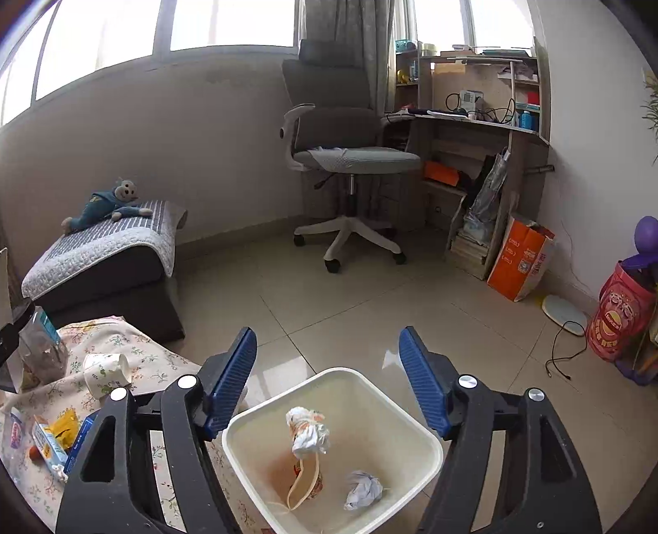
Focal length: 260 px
1. Depth difference? the spot at (384, 253) vs. the spot at (276, 355). No need to be exact.
54 cm
2. Check which of the spot at (389, 245) and the spot at (539, 336) is farther from the camera.
the spot at (389, 245)
3. Which is the closer of the two, the spot at (235, 429) or the spot at (225, 138)?
the spot at (235, 429)
4. How far does the spot at (389, 245) sit from the spot at (539, 336)? No need to be exact.
79 cm
5. How far away does the spot at (128, 211) sit from the point where this was shot? No need to be exact.
65 cm
6. What is the direct line distance between the spot at (235, 429) and the spot at (276, 355)? No need to be exact.
44 cm
7. how far away is the spot at (225, 138) from the spot at (384, 253)
No need to be exact.
98 cm
